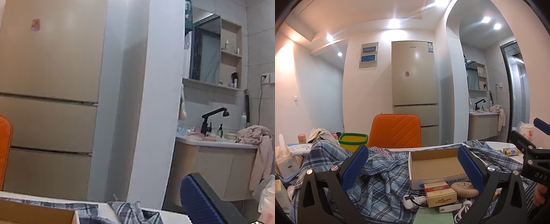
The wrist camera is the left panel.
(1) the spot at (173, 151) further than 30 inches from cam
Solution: yep
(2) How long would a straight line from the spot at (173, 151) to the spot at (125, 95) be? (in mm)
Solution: 471 millimeters
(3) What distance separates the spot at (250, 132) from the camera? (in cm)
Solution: 169.6 centimeters
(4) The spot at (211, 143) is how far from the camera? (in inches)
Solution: 58.7 inches
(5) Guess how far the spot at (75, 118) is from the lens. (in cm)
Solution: 115.0 centimeters
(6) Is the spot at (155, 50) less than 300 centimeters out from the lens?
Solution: yep
